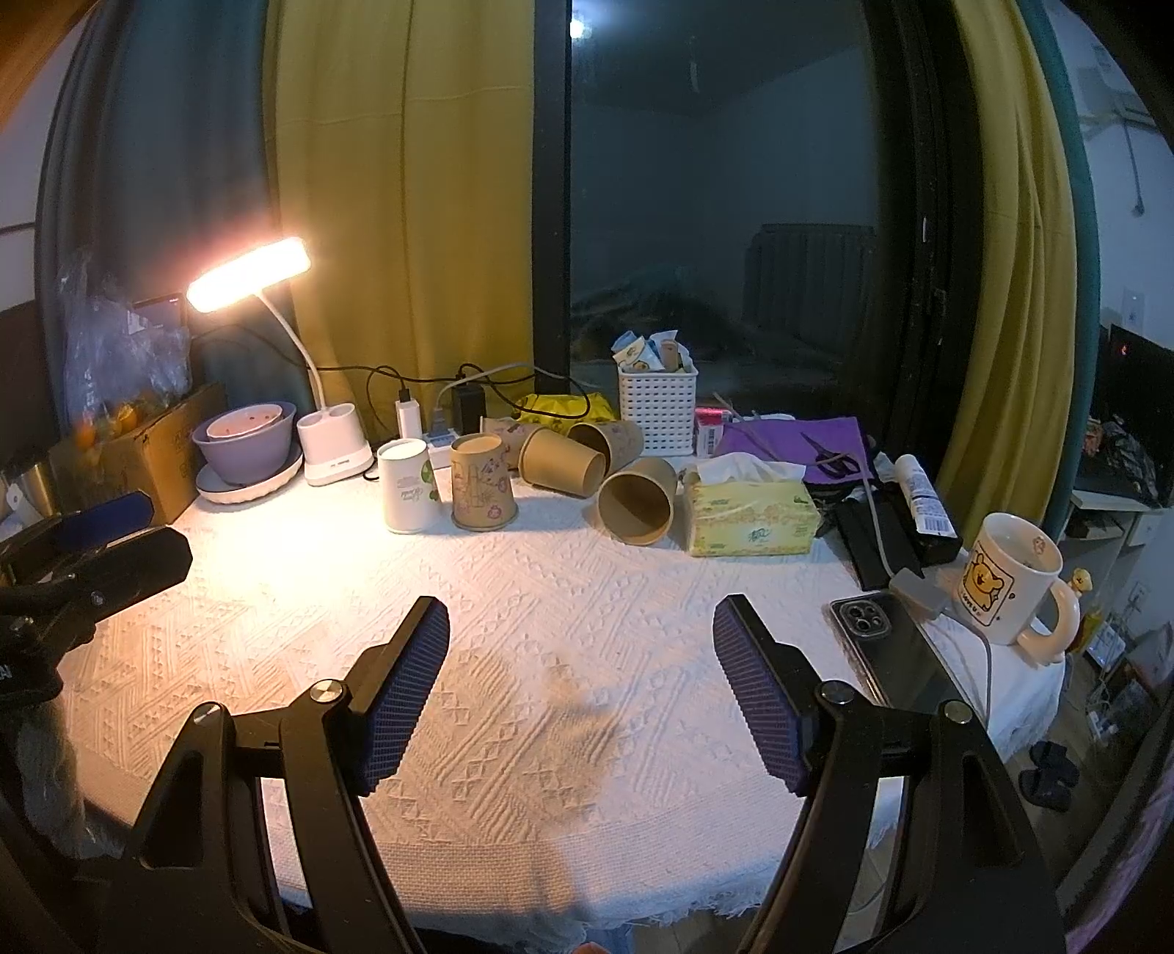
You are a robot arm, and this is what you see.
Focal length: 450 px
[request] Is there more horizontal room between the white cup and the left edge of the photo than between it and the right edge?
[reply] No
[request] Hit the purple bowl at 246,439 from its right side, as seen in the image: would it move toward the picture's middle?
[reply] No
